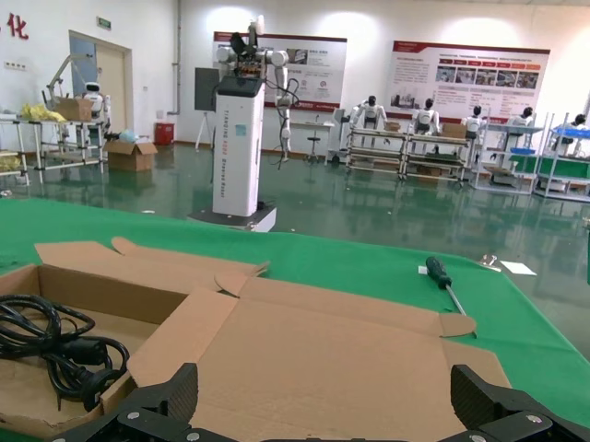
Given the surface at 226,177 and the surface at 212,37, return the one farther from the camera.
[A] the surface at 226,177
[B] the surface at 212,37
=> B
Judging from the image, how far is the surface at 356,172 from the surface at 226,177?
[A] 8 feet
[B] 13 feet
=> B
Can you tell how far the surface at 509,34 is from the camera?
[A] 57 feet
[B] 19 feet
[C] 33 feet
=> B
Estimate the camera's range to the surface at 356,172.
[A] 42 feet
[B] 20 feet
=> B
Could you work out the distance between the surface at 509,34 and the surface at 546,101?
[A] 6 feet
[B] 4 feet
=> B
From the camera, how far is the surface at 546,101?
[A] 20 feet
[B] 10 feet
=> A
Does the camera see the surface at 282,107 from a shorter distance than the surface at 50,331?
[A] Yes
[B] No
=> B
